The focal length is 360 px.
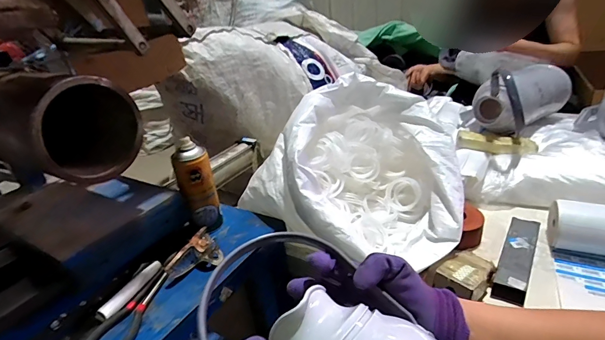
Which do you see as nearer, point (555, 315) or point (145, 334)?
point (555, 315)

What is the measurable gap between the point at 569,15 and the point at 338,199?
1.386m

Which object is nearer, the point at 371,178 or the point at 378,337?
the point at 378,337

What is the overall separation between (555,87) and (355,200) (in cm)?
70.9

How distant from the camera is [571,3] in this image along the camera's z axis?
1.342 metres

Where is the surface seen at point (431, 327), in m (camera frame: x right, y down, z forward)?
(0.126, 0.155, 0.352)

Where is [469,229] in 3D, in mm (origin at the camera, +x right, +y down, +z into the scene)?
(305, 109, 653)

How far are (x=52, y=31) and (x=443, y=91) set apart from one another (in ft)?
5.829

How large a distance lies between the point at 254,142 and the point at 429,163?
1.344 ft

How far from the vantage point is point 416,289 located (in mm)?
359

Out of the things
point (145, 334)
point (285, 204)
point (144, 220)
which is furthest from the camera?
point (285, 204)

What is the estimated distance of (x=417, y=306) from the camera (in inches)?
14.04

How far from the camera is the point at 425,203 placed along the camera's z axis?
0.693 m

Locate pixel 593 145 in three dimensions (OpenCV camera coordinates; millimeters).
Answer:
(604, -50, 744)

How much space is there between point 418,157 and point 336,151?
0.182 metres

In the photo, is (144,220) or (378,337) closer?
(378,337)

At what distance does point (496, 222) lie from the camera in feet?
2.387

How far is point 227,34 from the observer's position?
0.844 m

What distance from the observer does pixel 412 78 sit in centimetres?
150.8

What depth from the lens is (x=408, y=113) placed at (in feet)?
2.380

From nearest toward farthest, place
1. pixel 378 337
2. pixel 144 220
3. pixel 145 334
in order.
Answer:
pixel 378 337
pixel 145 334
pixel 144 220

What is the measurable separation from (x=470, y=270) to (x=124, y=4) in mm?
674

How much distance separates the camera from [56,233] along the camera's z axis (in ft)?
1.747
